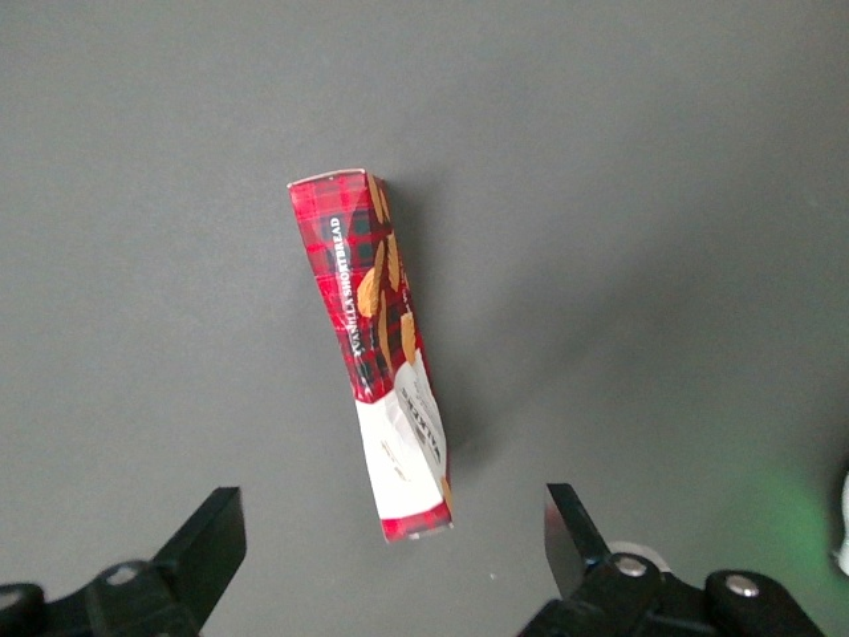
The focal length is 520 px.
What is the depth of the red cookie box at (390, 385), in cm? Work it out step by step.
Real span ≈ 20.5 cm
Edge pixels: (331, 172), (430, 529)
Span in the image = √((430 - 331)² + (529 - 172)²) = 370 px
Distance from the camera = focal length × real span / span in the image = 520 × 20.5 / 370 = 28.8 cm
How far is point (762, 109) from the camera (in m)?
0.357
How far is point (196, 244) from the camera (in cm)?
36.6
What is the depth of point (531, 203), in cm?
36.6
